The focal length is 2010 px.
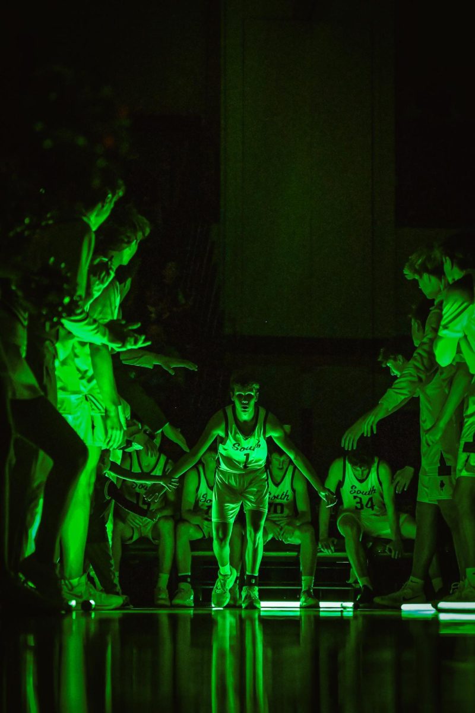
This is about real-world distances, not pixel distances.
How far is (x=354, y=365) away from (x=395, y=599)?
501 inches

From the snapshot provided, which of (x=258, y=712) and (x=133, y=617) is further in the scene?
(x=133, y=617)

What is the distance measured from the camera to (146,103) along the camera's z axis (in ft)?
85.1

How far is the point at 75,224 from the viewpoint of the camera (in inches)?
391

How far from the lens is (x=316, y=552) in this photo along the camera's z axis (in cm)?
1599

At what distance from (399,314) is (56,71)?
12.1 metres

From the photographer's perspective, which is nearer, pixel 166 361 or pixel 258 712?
pixel 258 712

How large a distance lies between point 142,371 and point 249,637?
44.1 ft

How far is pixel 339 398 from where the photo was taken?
25242mm

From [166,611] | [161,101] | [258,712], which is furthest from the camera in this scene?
[161,101]

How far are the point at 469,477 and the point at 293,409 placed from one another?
1425 cm

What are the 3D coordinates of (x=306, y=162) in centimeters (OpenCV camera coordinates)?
(90, -254, 2630)

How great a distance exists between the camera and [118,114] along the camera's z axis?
24.5 meters

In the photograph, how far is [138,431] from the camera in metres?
14.3

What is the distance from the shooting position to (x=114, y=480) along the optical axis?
15.8 metres

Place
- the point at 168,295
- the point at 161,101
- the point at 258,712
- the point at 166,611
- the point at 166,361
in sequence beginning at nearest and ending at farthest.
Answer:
the point at 258,712 < the point at 166,611 < the point at 166,361 < the point at 168,295 < the point at 161,101

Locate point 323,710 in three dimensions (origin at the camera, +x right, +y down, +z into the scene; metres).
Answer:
(0.13, 0.54, 3.06)

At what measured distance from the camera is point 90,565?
1387 cm

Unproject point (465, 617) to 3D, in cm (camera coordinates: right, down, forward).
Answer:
(111, 127, 978)

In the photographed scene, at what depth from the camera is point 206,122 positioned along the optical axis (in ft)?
85.4

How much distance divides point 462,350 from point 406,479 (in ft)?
19.5

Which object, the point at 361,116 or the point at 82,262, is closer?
the point at 82,262

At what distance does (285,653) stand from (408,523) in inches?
460
